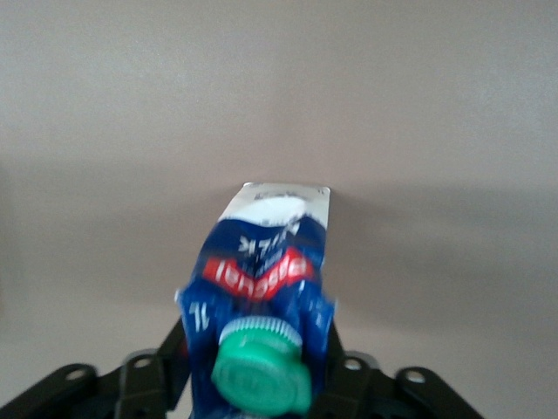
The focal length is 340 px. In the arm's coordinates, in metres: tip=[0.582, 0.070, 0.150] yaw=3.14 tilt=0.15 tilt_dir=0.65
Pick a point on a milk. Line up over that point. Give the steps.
Milk: at (261, 278)
Spot straight below the gripper: (258, 333)
Error right in the image ≈ 0.007 m
Error up in the image ≈ 0.041 m
Image right, in the arm's axes = (cos(yaw), sin(yaw)) = (cos(3.14), sin(3.14)) = (-1.000, 0.002)
Image up, in the arm's axes = (-sin(yaw), cos(yaw)) = (-0.002, -1.000)
Move = error right · image right + error up · image up = 0.007 · (-1.000, 0.002) + 0.041 · (-0.002, -1.000) = (-0.007, -0.041) m
New position = tip + move = (0.582, 0.070) + (-0.007, -0.041) = (0.575, 0.029) m
Distance to move = √((-0.007)² + (-0.041)²) = 0.042 m
Lined up to begin with (within 0.02 m)? 0.042 ≥ 0.02, so no
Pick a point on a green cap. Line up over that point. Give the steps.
Green cap: at (261, 371)
Spot straight below the gripper: (258, 333)
Error right in the image ≈ 0.011 m
Error up in the image ≈ 0.020 m (measured parallel to the ground, though from here the point appears below the landing spot)
Image right, in the arm's axes = (cos(yaw), sin(yaw)) = (cos(3.14), sin(3.14)) = (-1.000, 0.002)
Image up, in the arm's axes = (-sin(yaw), cos(yaw)) = (-0.002, -1.000)
Move = error right · image right + error up · image up = 0.011 · (-1.000, 0.002) + 0.020 · (-0.002, -1.000) = (-0.011, -0.020) m
New position = tip + move = (0.582, 0.070) + (-0.011, -0.020) = (0.571, 0.050) m
Distance to move = √((-0.011)² + (-0.020)²) = 0.023 m
Lined up to begin with (within 0.02 m)? 0.023 ≥ 0.02, so no
